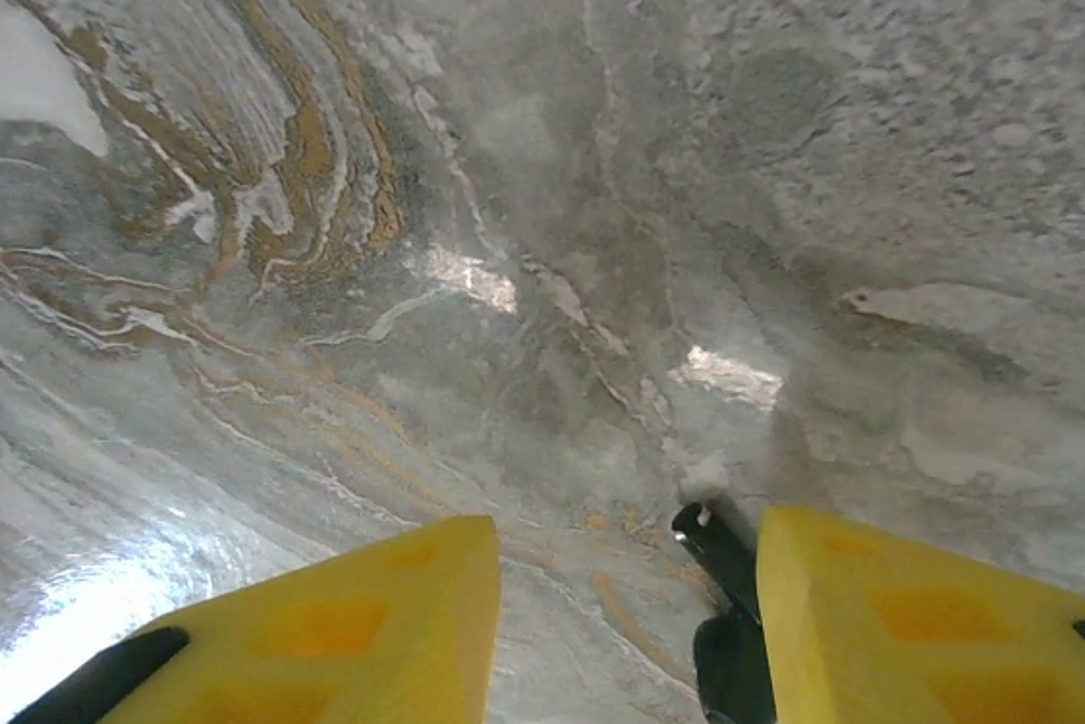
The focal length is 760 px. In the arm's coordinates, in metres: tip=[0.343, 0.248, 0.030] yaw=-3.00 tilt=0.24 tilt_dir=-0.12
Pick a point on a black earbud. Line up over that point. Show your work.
Black earbud: at (724, 647)
Going straight down, the gripper lands at: (649, 484)
Gap right in the image ≈ 0.012 m
Gap up in the image ≈ -0.022 m
Image right, in the arm's axes = (cos(yaw), sin(yaw)) = (cos(-3.00), sin(-3.00)) = (-0.990, -0.141)
Image up, in the arm's axes = (-sin(yaw), cos(yaw)) = (0.141, -0.990)
Move = gap right × image right + gap up × image up = 0.012 × (-0.990, -0.141) + (-0.022) × (0.141, -0.990) = (-0.015, 0.020) m
Goal = tip + move = (0.343, 0.248) + (-0.015, 0.020) = (0.328, 0.268) m
Length of the move = √((-0.015)² + 0.020²) = 0.025 m
Lined up before moving (within 0.02 m)? 0.025 ≥ 0.02, so no
